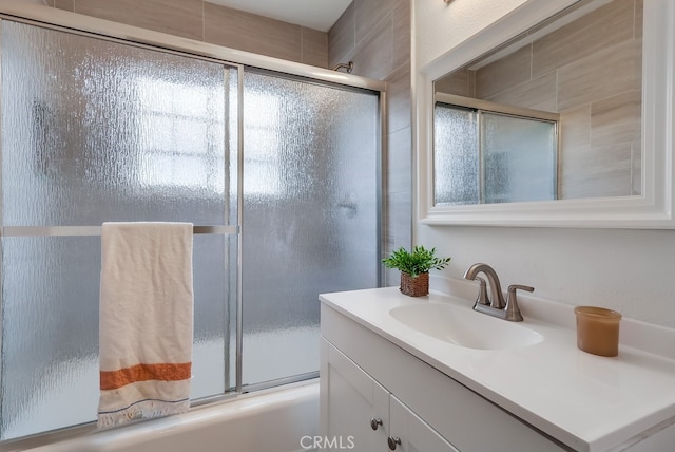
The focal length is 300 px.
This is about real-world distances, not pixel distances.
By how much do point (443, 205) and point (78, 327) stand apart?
1.46 m

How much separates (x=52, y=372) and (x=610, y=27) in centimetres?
199

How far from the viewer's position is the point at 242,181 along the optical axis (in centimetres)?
131

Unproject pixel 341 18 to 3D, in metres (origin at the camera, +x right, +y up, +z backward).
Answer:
(0.02, 1.33, -1.95)

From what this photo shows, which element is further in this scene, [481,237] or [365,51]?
[365,51]

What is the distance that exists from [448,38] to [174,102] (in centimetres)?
111

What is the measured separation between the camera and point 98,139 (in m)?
1.12

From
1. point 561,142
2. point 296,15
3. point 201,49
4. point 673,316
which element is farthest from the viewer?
point 296,15

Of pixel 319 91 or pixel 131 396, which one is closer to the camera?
pixel 131 396

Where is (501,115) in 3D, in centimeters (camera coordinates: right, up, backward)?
(53, 36, -98)

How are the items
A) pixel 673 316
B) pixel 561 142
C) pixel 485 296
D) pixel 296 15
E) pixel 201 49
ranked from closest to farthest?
1. pixel 673 316
2. pixel 561 142
3. pixel 485 296
4. pixel 201 49
5. pixel 296 15

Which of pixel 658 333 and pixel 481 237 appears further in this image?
pixel 481 237

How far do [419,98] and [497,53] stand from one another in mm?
360

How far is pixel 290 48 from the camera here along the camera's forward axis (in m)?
2.05

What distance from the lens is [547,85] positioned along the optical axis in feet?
2.75

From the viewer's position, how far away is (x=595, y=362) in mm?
601

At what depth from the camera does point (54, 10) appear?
1.04 metres

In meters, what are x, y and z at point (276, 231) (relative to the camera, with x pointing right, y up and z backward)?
(-0.28, -0.03, -1.40)

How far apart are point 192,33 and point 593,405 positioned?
231 cm

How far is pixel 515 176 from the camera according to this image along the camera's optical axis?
93 cm

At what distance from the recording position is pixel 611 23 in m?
0.71

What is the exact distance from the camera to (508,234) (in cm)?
95

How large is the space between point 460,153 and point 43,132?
1.49 m
